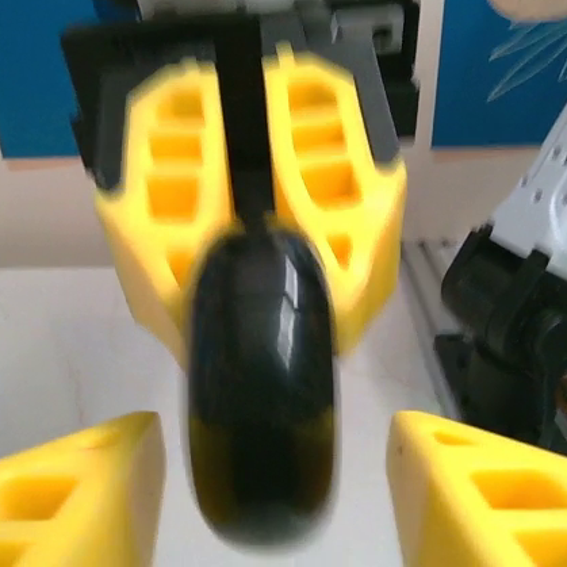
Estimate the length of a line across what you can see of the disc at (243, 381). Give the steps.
True size ~ 2.0 cm
Edges: (188, 381), (334, 381)
Size in the image = 334 - 188 = 146 px
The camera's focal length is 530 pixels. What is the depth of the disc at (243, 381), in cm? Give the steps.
Distance from the camera = focal length * true size / size in the image = 530 * 2.0 / 146 = 7.3 cm
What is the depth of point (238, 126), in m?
0.150
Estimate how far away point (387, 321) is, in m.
0.543
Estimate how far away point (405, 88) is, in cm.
15.2
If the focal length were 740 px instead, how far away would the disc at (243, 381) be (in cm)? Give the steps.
Distance from the camera = focal length * true size / size in the image = 740 * 2.0 / 146 = 10.1 cm
